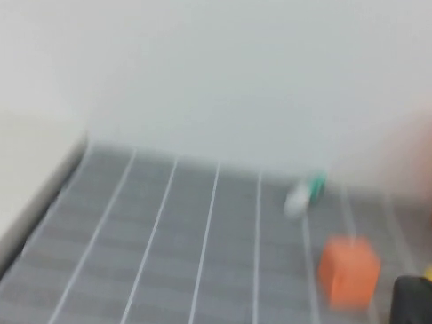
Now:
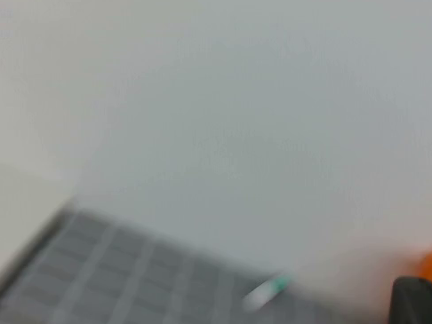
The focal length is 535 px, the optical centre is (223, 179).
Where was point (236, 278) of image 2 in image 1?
[268, 188]
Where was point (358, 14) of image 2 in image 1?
out of view
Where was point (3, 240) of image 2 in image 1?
[15, 187]
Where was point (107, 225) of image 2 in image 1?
[123, 160]
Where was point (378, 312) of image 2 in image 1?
[427, 197]
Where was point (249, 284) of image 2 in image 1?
[283, 192]
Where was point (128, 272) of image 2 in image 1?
[153, 200]
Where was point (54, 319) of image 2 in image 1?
[84, 254]
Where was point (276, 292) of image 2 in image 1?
[314, 194]
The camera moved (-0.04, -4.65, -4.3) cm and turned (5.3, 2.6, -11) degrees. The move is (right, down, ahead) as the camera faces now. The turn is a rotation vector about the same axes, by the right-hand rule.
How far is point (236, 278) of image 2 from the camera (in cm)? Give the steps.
Same point in image 1: (268, 188)
Lens distortion: small
Corrected for the turn = (268, 188) rotated by (-5.3, -2.6, 11) degrees = (237, 243)
Shift in y = 243 - 278 = -35 px
Pixels from centre = 243 - 179 = 64 px
Depth = (focal length * move down - pixels from centre * move ahead) / shift = (535 * (-4.65) - 64 * (-4.3)) / (-35) = (-2487.75 - (-275.2)) / (-35) = -2212.55 / (-35) = 63.2 cm
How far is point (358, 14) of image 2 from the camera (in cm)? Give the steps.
Same point in image 1: out of view, so can't triangulate
Depth by eye ≈ 53.4 cm
